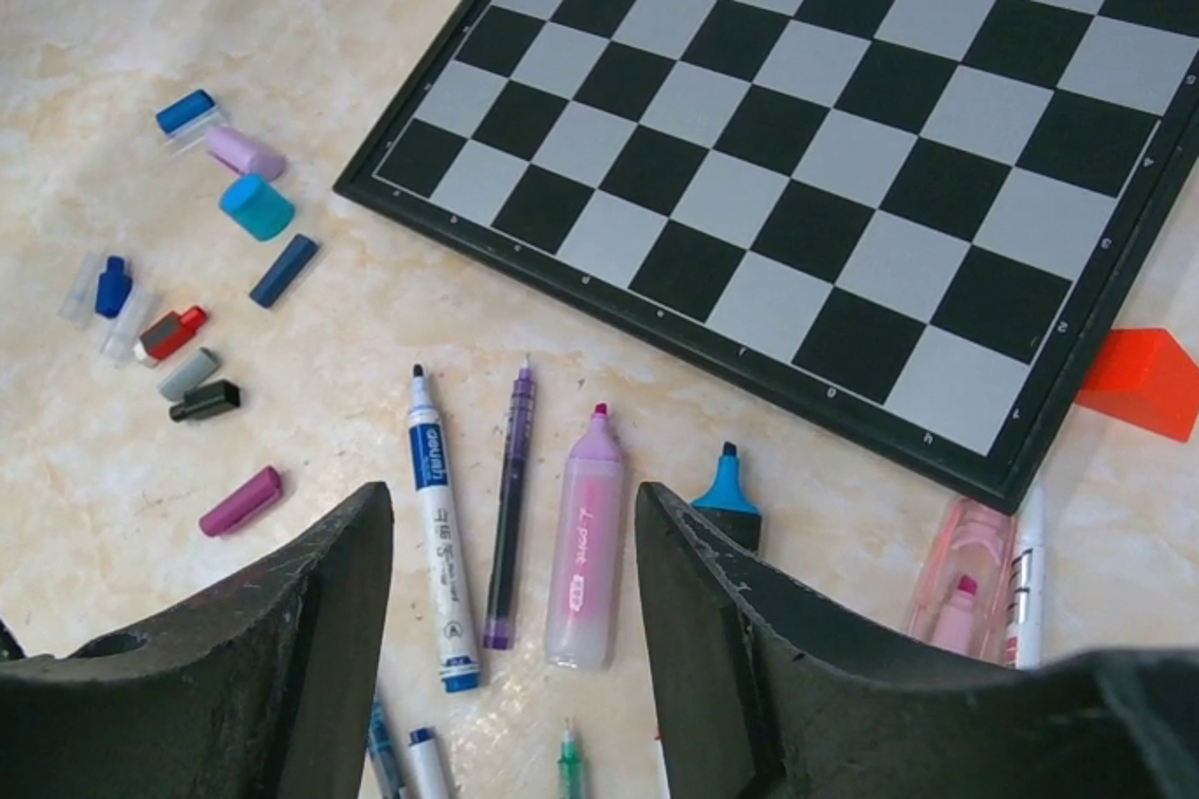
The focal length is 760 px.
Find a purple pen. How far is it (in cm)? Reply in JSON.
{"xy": [521, 400], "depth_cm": 32.3}
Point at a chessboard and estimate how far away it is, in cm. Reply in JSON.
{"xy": [831, 172], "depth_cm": 30.0}
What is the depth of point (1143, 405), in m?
0.250
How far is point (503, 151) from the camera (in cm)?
34.7
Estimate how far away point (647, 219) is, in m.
0.316
